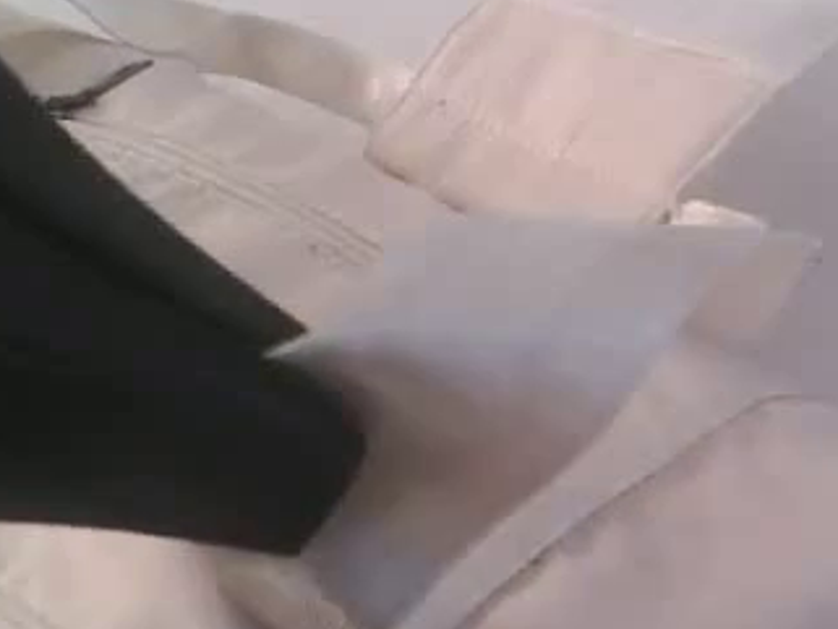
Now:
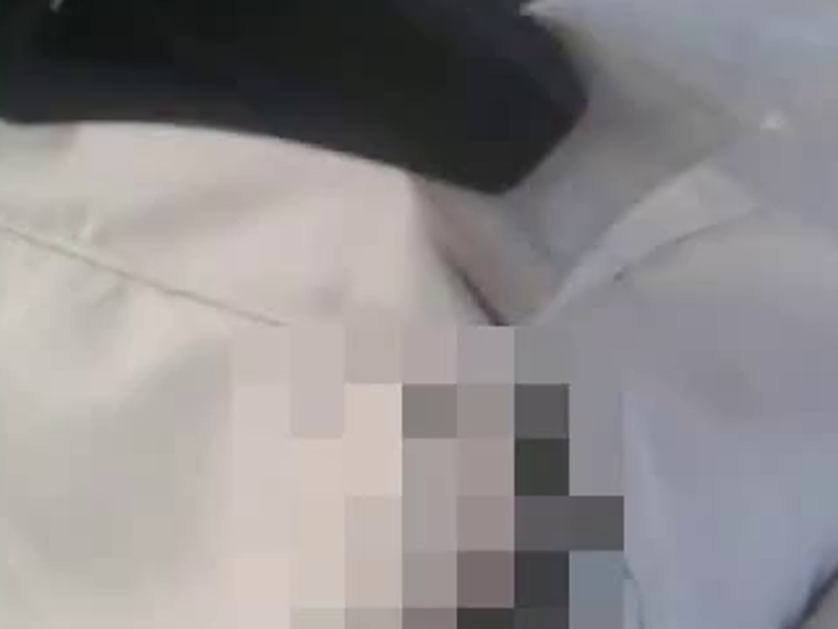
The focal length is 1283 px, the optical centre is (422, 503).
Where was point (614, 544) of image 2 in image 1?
out of view
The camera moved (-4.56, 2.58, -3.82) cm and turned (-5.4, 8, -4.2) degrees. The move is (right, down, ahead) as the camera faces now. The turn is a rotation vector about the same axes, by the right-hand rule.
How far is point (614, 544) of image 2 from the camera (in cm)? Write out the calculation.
In image 1: out of view, so can't triangulate
Depth by eye ≈ 18.4 cm
